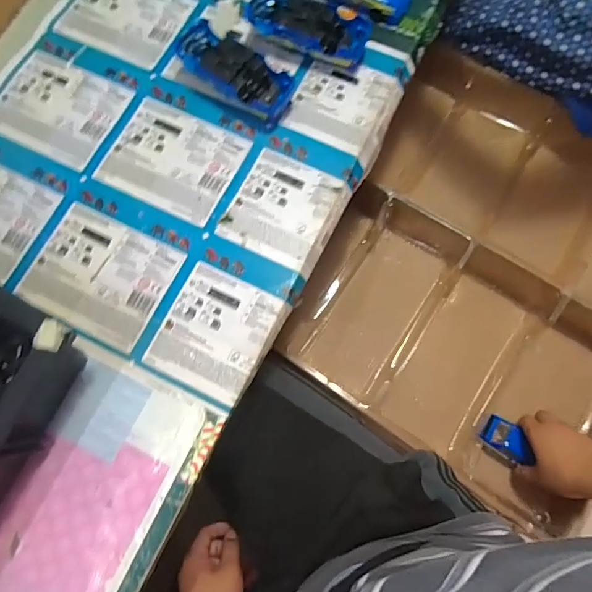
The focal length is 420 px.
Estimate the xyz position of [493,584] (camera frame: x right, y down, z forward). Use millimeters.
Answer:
(115, 168, 247)

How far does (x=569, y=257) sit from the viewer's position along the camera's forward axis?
2.348 ft

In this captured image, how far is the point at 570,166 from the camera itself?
0.765m

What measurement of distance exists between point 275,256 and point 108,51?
33.5 cm

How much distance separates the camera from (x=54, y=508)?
36.5 cm

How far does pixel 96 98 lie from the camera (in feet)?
1.579

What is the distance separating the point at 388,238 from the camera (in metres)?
0.757

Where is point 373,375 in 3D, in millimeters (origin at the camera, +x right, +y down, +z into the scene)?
(123, 126, 675)

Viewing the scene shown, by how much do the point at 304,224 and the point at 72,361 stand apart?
0.253 meters

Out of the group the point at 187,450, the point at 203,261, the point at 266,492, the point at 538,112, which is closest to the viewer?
the point at 187,450

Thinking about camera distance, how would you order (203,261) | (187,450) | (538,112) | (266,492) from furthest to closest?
1. (538,112)
2. (266,492)
3. (203,261)
4. (187,450)

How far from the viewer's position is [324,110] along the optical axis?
0.472 metres

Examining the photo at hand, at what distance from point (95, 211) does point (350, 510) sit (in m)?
0.399

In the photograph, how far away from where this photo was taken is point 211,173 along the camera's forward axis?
0.449 m

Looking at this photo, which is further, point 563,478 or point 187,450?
point 563,478

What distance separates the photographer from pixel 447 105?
2.721 ft

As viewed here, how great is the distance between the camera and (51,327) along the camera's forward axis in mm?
310

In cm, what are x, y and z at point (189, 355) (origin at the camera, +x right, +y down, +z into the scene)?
(-9.9, 5.5, 39.4)

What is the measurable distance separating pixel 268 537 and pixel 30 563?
22.1cm

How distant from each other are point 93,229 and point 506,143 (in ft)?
2.490

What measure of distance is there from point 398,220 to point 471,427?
349 millimetres

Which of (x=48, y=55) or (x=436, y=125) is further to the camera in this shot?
(x=436, y=125)

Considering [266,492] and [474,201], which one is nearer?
[266,492]
